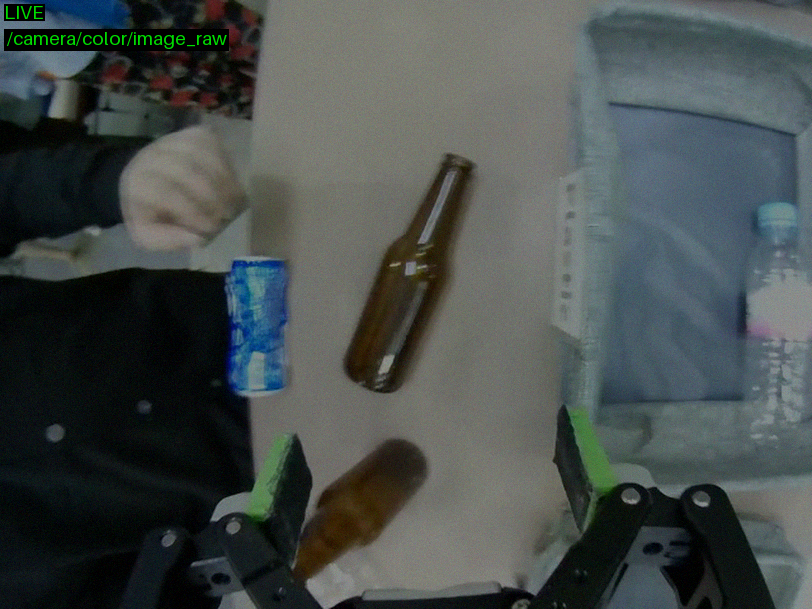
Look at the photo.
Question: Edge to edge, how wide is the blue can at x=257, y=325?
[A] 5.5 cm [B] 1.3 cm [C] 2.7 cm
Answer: A

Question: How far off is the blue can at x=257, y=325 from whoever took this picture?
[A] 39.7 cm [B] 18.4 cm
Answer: A

